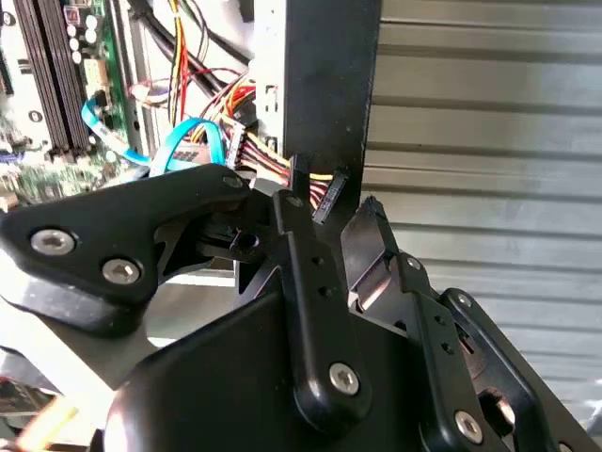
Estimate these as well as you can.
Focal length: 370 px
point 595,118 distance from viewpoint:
31.5 centimetres
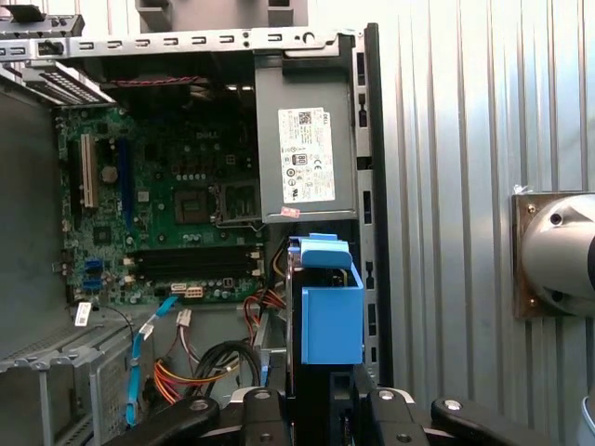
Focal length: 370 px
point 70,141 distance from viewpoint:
43.1 centimetres
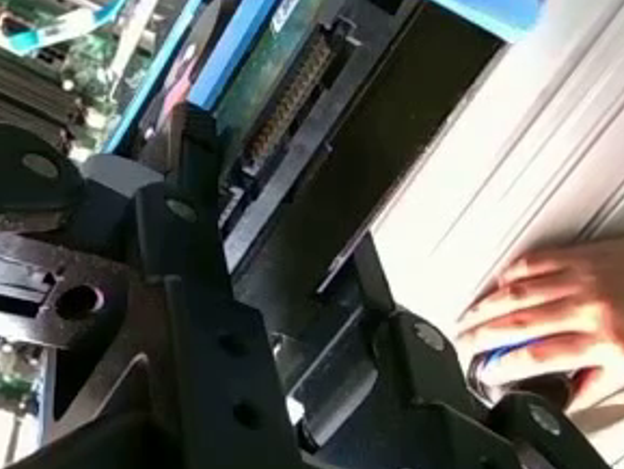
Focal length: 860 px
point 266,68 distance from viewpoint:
14.7 centimetres
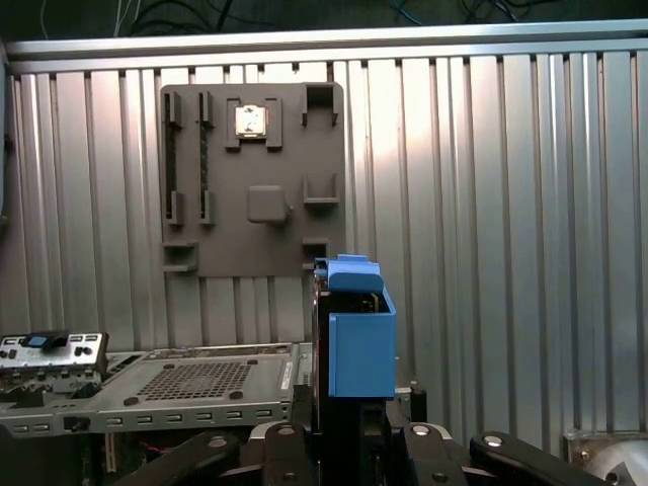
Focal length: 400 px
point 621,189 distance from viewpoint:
47.3 centimetres
